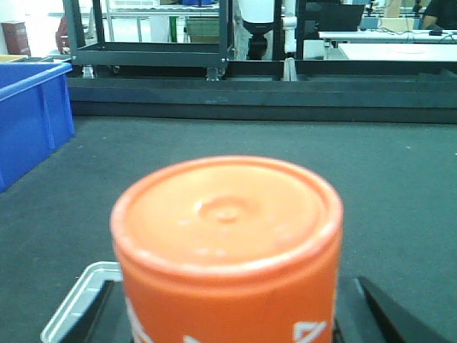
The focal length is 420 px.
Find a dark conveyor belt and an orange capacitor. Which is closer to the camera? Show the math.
Dark conveyor belt: at (400, 197), depth ≈ 74.2 cm
Orange capacitor: at (227, 274), depth ≈ 6.7 cm
Compare the depths: 6.7 < 74.2
Answer: orange capacitor
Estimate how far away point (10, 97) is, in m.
0.780
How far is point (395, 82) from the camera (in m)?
1.145
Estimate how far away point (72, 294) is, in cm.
51.6
